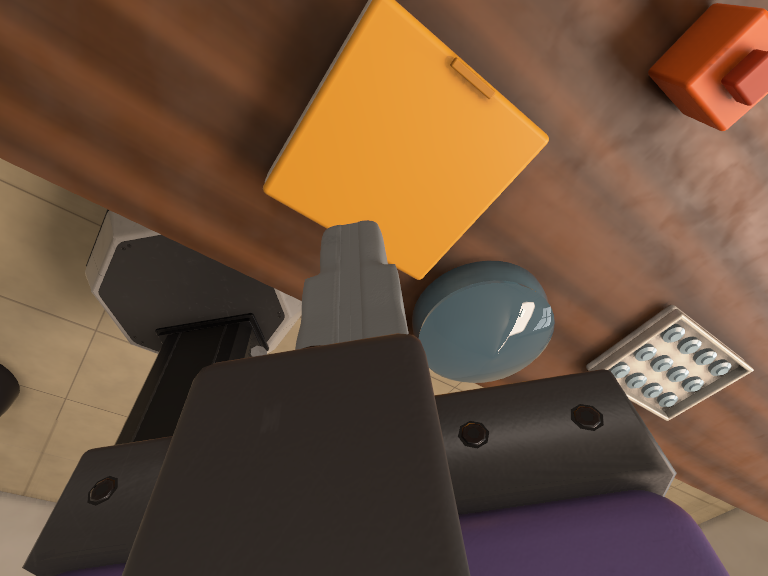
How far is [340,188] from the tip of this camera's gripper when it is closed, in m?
0.12

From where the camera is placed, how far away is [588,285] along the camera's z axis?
0.37 meters

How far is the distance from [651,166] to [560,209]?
0.220 feet

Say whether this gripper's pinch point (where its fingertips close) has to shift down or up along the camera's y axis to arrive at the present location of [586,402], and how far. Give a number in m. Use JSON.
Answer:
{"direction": "down", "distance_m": 0.030}

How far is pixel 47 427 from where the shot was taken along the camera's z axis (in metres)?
1.64

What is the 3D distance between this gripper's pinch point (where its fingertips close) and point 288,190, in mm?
130

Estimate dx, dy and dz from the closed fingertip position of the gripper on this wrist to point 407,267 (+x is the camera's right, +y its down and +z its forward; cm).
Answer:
(2.7, -0.3, 15.2)

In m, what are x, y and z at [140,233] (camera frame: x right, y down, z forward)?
(-0.513, -0.115, 0.897)

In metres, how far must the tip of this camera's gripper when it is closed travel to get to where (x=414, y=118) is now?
0.13

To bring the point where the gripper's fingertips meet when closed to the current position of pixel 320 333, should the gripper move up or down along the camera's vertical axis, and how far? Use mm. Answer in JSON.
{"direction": "down", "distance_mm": 23}

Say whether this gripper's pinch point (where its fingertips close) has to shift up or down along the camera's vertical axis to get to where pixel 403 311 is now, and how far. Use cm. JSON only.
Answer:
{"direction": "down", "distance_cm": 1.9}

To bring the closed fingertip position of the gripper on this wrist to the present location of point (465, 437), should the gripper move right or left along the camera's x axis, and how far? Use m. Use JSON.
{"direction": "right", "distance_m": 0.023}

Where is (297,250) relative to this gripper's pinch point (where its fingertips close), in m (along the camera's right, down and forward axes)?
(-0.057, -0.017, 0.172)

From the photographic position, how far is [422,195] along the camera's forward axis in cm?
27.5

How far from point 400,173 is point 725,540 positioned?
3374 mm

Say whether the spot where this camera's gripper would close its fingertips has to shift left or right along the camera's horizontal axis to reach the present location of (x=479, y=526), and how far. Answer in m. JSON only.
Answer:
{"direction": "right", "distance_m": 0.023}

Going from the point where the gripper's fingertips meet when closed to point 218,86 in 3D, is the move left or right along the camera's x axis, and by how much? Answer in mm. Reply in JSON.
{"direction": "left", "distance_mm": 90}

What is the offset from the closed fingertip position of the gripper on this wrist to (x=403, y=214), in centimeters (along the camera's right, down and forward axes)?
(2.3, -3.7, 12.5)

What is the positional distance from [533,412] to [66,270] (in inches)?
58.66

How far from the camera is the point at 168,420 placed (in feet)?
2.74
